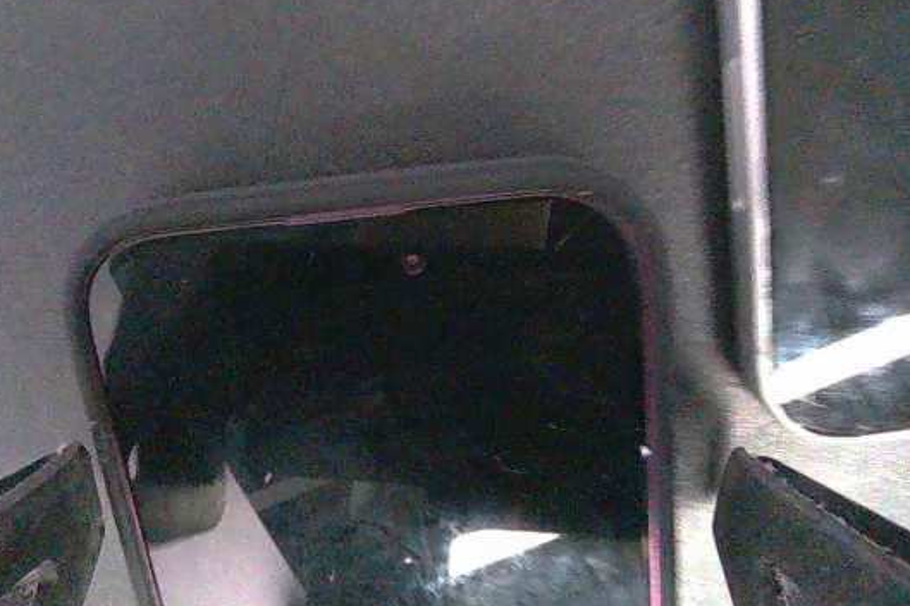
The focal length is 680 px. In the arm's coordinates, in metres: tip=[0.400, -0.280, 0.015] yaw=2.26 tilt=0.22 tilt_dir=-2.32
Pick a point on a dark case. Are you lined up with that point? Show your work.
Dark case: pixel (384, 426)
Where the gripper would land: (407, 491)
Error right in the image: about -0.003 m
Error up in the image: about 0.013 m
Image right, in the arm's axes = (cos(yaw), sin(yaw)) = (cos(2.26), sin(2.26)) = (-0.636, 0.772)
Image up, in the arm's axes = (-sin(yaw), cos(yaw)) = (-0.772, -0.636)
Move = error right * image right + error up * image up = -0.003 * (-0.636, 0.772) + 0.013 * (-0.772, -0.636) = (-0.008, -0.011) m
Target = tip + move = (0.400, -0.280) + (-0.008, -0.011) = (0.392, -0.291) m
Distance to move = sqrt((-0.008)^2 + (-0.011)^2) = 0.014 m
Lined up (within 0.02 m)? 0.014 < 0.02, so yes
